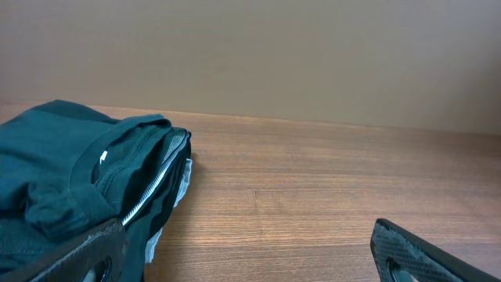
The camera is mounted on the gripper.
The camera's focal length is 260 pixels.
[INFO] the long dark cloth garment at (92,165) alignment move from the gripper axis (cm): left 16.1, down 6.3
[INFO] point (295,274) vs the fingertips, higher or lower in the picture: lower
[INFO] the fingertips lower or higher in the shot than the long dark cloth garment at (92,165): lower
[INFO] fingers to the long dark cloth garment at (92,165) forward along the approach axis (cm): 14.9
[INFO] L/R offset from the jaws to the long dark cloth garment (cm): left 16.1
